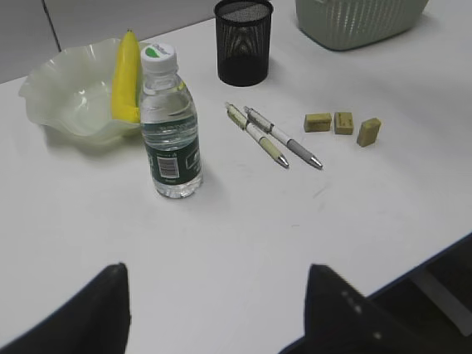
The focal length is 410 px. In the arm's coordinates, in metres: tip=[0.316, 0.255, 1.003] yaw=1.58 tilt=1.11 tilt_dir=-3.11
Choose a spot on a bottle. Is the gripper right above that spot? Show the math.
Bottle: at (168, 115)
Spot straight below the gripper: below the image
Error right in the image ≈ -0.047 m
Error up in the image ≈ 0.254 m
Image right, in the arm's axes = (cos(yaw), sin(yaw)) = (cos(1.58), sin(1.58)) = (-0.009, 1.000)
Image up, in the arm's axes = (-sin(yaw), cos(yaw)) = (-1.000, -0.009)
Move = error right · image right + error up · image up = -0.047 · (-0.009, 1.000) + 0.254 · (-1.000, -0.009) = (-0.254, -0.049) m
Goal = tip + move = (0.316, 0.255) + (-0.254, -0.049) = (0.062, 0.206) m
Length of the move = √((-0.254)² + (-0.049)²) = 0.259 m
Lined up (within 0.02 m)? 0.259 ≥ 0.02, so no
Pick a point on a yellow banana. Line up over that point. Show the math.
Yellow banana: at (124, 109)
Spot straight below the gripper: below the image
Error right in the image ≈ -0.119 m
Error up in the image ≈ 0.366 m
Image right, in the arm's axes = (cos(yaw), sin(yaw)) = (cos(1.58), sin(1.58)) = (-0.009, 1.000)
Image up, in the arm's axes = (-sin(yaw), cos(yaw)) = (-1.000, -0.009)
Move = error right · image right + error up · image up = -0.119 · (-0.009, 1.000) + 0.366 · (-1.000, -0.009) = (-0.365, -0.122) m
Goal = tip + move = (0.316, 0.255) + (-0.365, -0.122) = (-0.049, 0.133) m
Length of the move = √((-0.365)² + (-0.122)²) = 0.385 m
Already lined up (within 0.02 m)? 0.385 ≥ 0.02, so no
